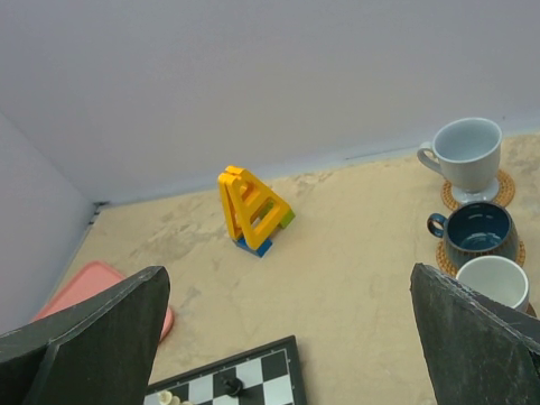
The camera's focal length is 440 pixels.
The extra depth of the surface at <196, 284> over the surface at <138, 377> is 621 mm.
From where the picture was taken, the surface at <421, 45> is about 641 mm away.
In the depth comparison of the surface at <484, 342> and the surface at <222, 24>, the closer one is the surface at <484, 342>.
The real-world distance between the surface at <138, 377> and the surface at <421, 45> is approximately 642 mm.
